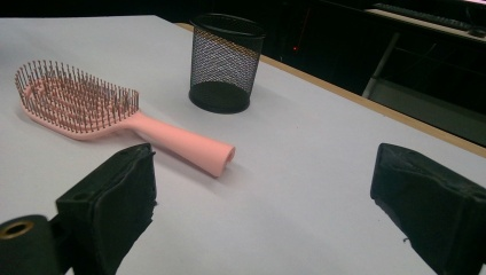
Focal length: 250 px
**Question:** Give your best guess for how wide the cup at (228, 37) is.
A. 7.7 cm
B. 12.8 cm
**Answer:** A. 7.7 cm

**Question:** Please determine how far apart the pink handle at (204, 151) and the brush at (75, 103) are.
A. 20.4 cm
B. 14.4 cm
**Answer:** B. 14.4 cm

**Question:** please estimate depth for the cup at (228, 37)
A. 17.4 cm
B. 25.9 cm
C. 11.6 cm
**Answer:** B. 25.9 cm

